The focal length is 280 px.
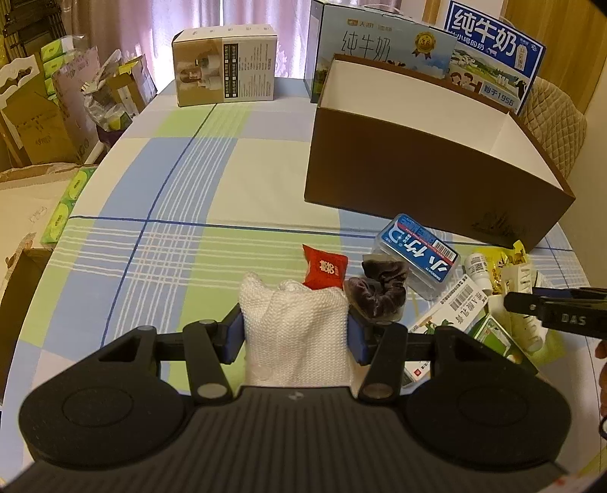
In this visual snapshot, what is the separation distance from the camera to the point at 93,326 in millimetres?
205

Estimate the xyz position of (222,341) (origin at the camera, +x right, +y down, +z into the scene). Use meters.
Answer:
(-0.027, 0.037, 0.098)

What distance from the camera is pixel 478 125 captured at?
410 mm

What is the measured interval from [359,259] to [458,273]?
12.0 cm

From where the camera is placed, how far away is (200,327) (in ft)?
0.309

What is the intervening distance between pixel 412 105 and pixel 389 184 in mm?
248

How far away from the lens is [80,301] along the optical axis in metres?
0.218

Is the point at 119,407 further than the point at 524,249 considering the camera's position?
No

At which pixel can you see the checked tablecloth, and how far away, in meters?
[190, 197], 0.317 meters

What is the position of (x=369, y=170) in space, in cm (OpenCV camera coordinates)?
(7.4, -7.1, 27.4)

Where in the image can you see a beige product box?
[224,65]

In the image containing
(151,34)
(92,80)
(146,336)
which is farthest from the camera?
(151,34)

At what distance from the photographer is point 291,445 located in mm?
44

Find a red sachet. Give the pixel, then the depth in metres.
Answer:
[324,267], 0.242 metres

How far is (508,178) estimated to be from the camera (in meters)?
0.233

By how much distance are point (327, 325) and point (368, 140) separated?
187 millimetres

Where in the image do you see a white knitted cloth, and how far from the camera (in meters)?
(294, 326), 0.124 meters

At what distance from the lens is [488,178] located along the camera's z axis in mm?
241

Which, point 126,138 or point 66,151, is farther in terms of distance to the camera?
point 66,151

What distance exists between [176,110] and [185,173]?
0.655 ft

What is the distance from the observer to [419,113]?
43.0 centimetres
